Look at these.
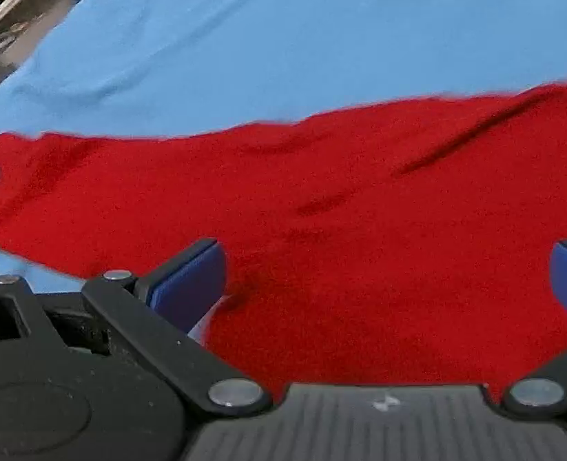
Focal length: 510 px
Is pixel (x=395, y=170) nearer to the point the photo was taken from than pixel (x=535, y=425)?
Nope

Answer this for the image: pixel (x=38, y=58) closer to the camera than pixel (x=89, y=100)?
Nope

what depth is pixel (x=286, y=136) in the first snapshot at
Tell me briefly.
It's about 38.1 cm away.

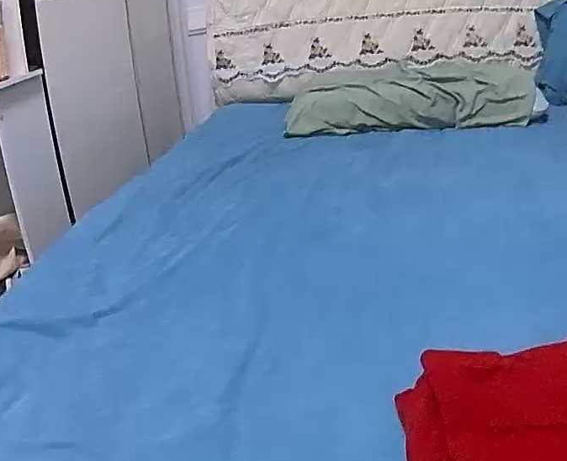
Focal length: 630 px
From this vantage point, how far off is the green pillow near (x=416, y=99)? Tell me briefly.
Approximately 149.6 cm.

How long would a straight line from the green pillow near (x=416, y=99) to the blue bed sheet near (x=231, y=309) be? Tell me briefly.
Roughly 93.2 cm in a straight line.

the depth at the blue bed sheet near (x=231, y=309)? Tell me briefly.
Estimated at 75.5 cm.

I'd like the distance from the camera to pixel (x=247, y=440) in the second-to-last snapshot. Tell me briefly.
About 5.8 cm.

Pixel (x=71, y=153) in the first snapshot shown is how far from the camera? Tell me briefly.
Close to 46.5 cm.

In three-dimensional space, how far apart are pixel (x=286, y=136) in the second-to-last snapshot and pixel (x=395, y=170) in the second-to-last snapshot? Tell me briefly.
Just about 9.0 cm.

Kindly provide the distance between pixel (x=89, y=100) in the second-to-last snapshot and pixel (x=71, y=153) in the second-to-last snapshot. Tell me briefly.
8.7 cm or so.

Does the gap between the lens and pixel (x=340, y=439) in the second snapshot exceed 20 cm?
Yep

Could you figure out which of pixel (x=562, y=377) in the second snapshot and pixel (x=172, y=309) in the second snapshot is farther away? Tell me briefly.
I think pixel (x=172, y=309) in the second snapshot.

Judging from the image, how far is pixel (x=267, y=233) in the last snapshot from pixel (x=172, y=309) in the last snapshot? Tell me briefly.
roughly 24.0 cm

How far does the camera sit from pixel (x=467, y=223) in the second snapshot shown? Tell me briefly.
Its depth is about 89.9 cm.

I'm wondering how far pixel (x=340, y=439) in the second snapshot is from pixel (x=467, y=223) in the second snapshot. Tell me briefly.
About 49.8 cm, straight-line.

